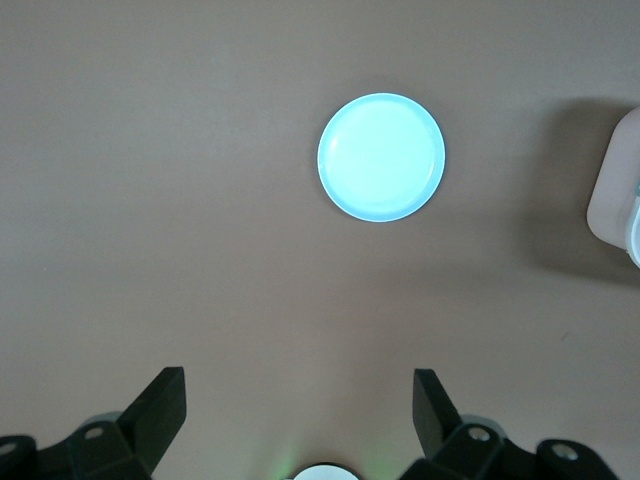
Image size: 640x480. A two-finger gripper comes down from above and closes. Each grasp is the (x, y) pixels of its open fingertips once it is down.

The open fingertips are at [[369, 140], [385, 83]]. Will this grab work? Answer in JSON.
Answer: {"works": false, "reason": "finger_hits_object"}

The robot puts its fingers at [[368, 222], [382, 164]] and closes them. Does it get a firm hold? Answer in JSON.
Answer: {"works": true}

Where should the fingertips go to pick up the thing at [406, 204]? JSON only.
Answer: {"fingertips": [[380, 165], [386, 223]]}

